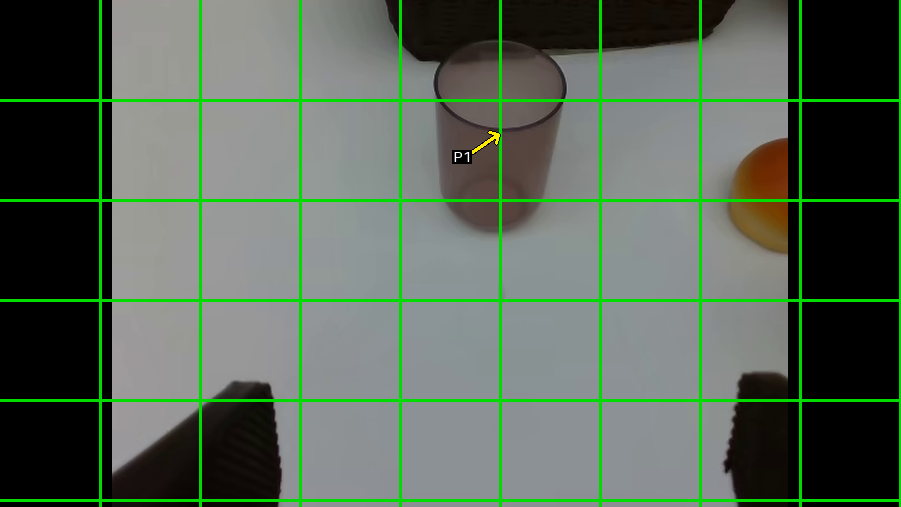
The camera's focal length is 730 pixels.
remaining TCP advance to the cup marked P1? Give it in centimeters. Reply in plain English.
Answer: Something like 23.9 cm.
